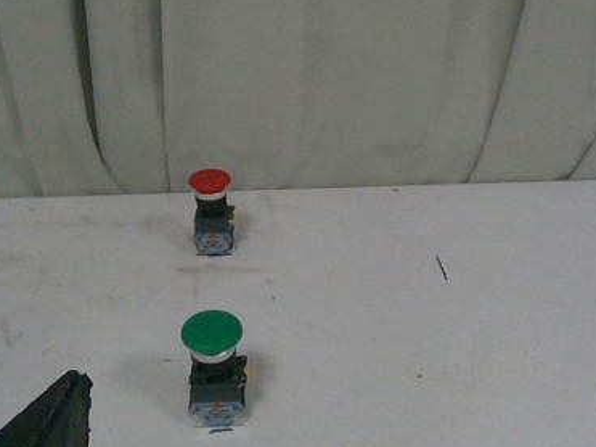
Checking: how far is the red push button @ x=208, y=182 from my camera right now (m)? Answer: about 0.58 m
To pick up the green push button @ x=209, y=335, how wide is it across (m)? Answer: about 0.04 m
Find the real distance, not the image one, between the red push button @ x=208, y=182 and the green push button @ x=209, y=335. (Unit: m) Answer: about 0.21 m
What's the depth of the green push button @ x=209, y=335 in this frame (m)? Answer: about 0.40 m
